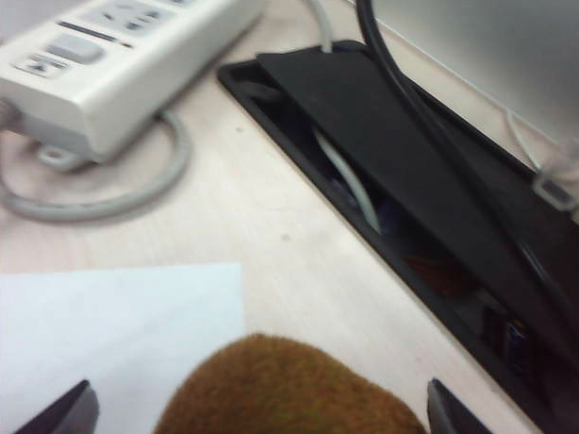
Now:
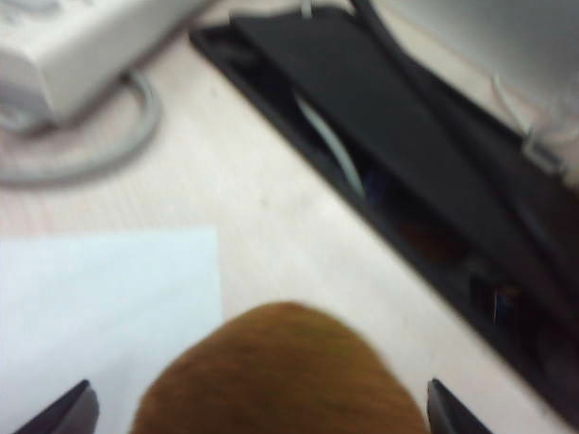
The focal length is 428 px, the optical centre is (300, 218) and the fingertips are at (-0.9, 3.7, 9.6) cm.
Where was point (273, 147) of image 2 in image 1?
[294, 183]
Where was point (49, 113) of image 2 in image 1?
[91, 155]
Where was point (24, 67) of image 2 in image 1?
[70, 112]
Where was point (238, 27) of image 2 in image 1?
[261, 65]
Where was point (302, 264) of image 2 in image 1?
[319, 299]
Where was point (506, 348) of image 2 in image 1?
[515, 386]
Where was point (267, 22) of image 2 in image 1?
[289, 59]
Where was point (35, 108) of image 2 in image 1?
[79, 150]
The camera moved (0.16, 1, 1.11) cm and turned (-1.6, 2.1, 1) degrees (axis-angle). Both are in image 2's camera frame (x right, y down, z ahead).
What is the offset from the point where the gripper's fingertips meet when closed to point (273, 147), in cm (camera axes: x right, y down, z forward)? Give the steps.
Match in image 1: (294, 183)
Lens distortion: small
With the camera's turn undone = (294, 183) rotated by (1.6, -2.1, -1) degrees = (278, 171)
Shift in y = 171 - 147 = 24 px
Pixels from centre = 171 - 218 = -47 px
Depth = (focal length × move down - pixels from centre × move ahead) / shift = (428 × 1 - (-47) × 1.11) / 24 = (428 - (-52.17)) / 24 = 480.17 / 24 = 20.0 cm
Right of the camera = (x - centre x) × depth / focal length = (273 - 300) × 20.0 / 428 = -1.3 cm
Down from the camera = (y - centre y) × depth / focal length = (147 - 218) × 20.0 / 428 = -3.3 cm
From the fingertips = (right, down, depth) - fingertips = (-1.3, -3.3, 20.0) - (-0.9, 3.7, 9.6) = (-0.4, -7.0, 10.4) cm
Would the fingertips close on that exact spot? no
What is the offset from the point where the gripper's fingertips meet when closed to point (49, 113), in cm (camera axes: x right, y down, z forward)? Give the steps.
Match in image 1: (91, 155)
Lens distortion: small
With the camera's turn undone = (91, 155) rotated by (1.6, -2.1, -1) degrees = (69, 145)
Shift in y = 145 - 113 = 32 px
Pixels from centre = 145 - 218 = -73 px
Depth = (focal length × move down - pixels from centre × move ahead) / shift = (428 × 1 - (-73) × 1.11) / 32 = (428 - (-81.03)) / 32 = 509.03 / 32 = 15.9 cm
Right of the camera = (x - centre x) × depth / focal length = (49 - 300) × 15.9 / 428 = -9.3 cm
Down from the camera = (y - centre y) × depth / focal length = (113 - 218) × 15.9 / 428 = -3.9 cm
From the fingertips = (right, down, depth) - fingertips = (-9.3, -3.9, 15.9) - (-0.9, 3.7, 9.6) = (-8.4, -7.6, 6.3) cm
Would the fingertips close on that exact spot? no
